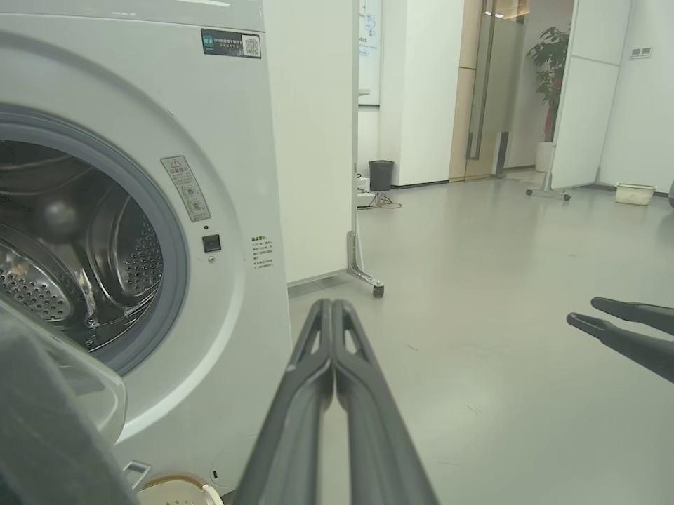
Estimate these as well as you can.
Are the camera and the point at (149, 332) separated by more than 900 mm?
Nope
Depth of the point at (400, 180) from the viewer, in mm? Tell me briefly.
The camera sees the point at (400, 180) at a depth of 3576 mm.
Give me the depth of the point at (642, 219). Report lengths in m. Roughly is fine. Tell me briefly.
From where the picture was taken, the point at (642, 219) is about 2.58 m away.
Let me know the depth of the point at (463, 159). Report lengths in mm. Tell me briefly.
The depth of the point at (463, 159) is 3917 mm.
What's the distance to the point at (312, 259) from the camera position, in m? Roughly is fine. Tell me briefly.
The point at (312, 259) has a depth from the camera of 1.31 m.
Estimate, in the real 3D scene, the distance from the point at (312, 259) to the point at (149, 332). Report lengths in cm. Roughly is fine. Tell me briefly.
The Euclidean distance from the point at (312, 259) to the point at (149, 332) measures 90 cm.
